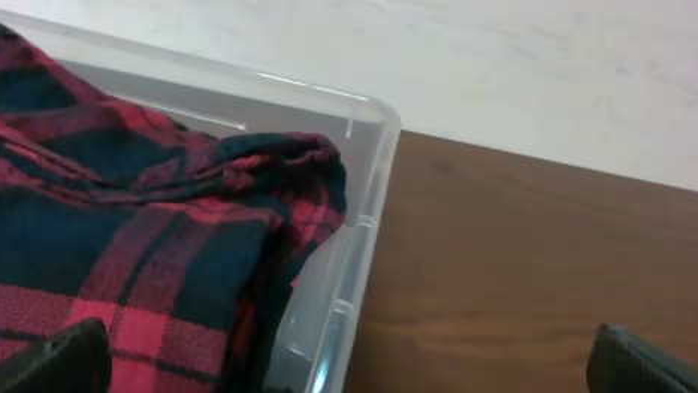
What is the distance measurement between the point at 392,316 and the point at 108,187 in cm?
21.6

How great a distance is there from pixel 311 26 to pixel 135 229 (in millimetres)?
455

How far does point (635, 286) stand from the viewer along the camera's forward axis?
0.43m

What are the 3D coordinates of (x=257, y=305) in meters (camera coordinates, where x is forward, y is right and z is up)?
(0.168, -0.031, -0.037)

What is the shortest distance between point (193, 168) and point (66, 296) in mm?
81

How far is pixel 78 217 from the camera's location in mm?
167

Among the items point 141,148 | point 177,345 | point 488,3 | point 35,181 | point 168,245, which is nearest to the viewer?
point 177,345

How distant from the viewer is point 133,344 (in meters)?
0.14

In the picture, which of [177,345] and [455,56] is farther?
[455,56]

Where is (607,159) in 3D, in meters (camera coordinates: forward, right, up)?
(0.624, 0.335, 0.048)

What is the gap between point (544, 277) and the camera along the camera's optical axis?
1.363ft

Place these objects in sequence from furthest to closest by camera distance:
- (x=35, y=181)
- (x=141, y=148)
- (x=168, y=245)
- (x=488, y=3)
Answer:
(x=488, y=3) → (x=141, y=148) → (x=35, y=181) → (x=168, y=245)

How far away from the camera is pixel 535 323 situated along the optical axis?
14.36 inches

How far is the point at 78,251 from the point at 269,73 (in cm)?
47.9

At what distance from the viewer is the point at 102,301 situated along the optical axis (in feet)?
0.47

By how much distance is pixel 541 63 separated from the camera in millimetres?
568

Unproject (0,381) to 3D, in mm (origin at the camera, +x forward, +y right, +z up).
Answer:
(68, -49, -26)

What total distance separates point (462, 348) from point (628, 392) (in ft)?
0.85

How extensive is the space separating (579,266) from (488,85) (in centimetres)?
25.1

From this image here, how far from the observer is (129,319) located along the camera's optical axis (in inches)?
5.58

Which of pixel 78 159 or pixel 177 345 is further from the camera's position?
pixel 78 159

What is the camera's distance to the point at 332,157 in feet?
0.74

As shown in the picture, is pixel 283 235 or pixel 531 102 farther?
pixel 531 102
